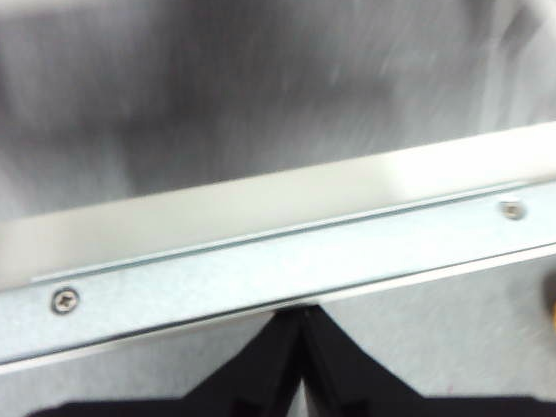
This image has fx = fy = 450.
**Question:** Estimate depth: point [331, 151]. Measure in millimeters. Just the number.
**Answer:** 270

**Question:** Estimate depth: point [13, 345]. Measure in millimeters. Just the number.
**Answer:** 110

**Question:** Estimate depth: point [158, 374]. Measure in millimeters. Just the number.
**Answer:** 252

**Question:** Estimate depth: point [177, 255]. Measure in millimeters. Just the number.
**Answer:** 121

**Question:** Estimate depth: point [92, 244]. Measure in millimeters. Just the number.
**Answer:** 125

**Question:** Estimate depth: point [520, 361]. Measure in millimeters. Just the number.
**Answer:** 253

